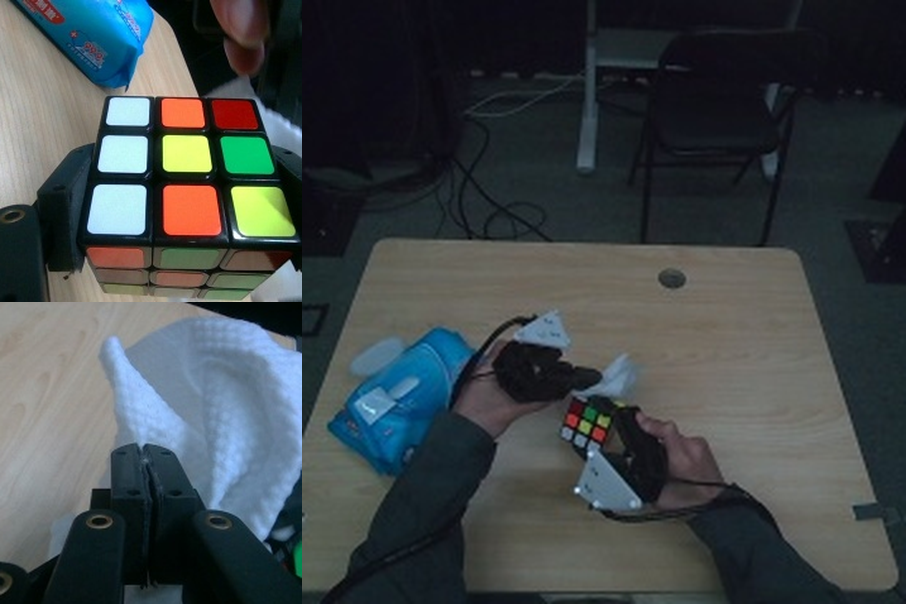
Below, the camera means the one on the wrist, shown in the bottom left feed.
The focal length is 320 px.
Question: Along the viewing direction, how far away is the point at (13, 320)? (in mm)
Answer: 353

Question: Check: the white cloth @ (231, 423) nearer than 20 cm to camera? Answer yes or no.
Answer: yes

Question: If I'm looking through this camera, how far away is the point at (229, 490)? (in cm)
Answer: 10.5

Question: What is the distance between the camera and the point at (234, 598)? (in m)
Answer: 0.053

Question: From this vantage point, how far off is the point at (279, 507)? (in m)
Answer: 0.098

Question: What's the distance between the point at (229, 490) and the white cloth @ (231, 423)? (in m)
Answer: 0.022

